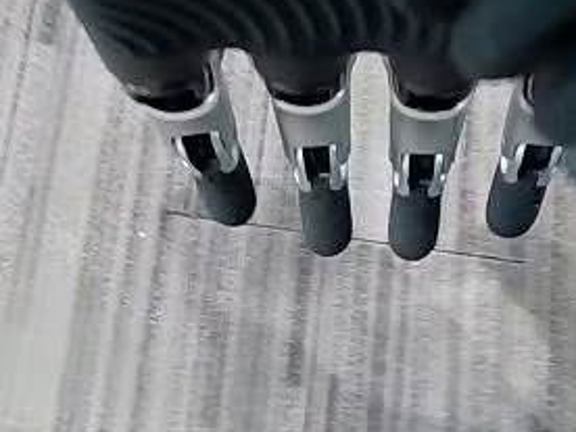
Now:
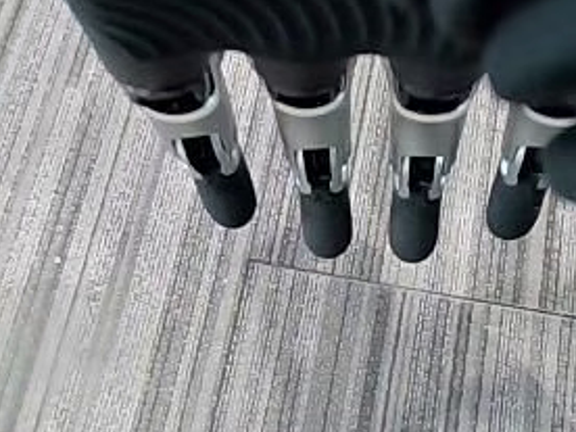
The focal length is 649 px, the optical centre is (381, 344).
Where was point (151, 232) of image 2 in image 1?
[59, 186]
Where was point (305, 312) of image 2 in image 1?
[227, 263]
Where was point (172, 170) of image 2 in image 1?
[77, 120]
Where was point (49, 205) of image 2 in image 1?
out of view
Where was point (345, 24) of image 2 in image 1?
on the gripper
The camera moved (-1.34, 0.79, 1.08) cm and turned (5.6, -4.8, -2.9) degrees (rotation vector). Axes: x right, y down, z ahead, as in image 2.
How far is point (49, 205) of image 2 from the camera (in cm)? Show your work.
Match in image 1: out of view, so can't triangulate
Estimated depth ≈ 49.7 cm
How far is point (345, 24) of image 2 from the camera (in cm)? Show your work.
Match in image 1: it moves with the camera, so can't triangulate
Estimated depth ≈ 7.9 cm
